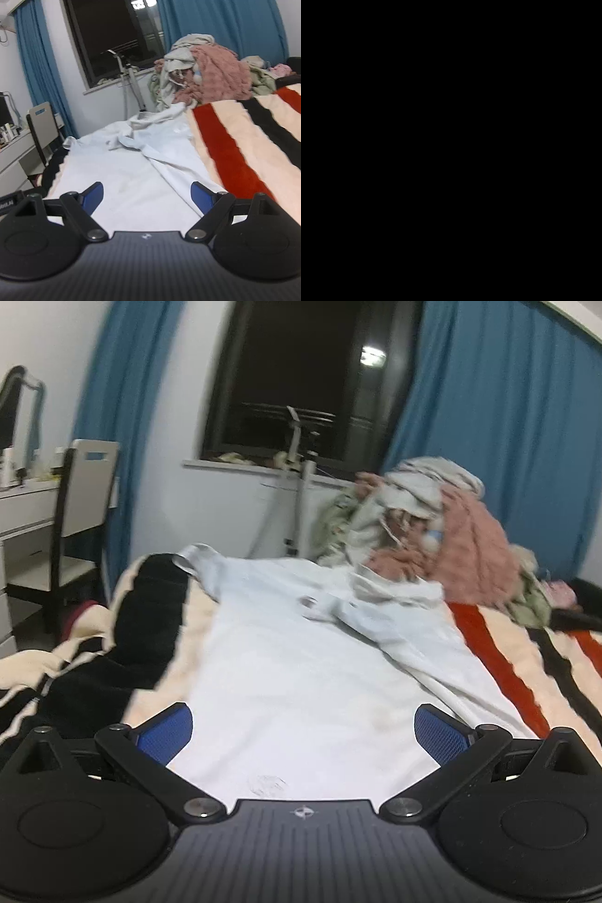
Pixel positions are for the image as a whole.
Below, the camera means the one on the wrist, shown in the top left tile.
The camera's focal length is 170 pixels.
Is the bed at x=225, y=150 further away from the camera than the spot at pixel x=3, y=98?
no

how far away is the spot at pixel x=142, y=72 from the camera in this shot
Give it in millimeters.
1597 millimeters

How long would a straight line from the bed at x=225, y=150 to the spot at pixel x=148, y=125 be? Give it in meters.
0.316 meters

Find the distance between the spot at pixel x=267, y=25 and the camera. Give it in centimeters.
114.4 centimeters

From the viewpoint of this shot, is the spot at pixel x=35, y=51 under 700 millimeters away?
no

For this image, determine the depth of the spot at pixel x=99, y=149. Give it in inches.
22.4 inches

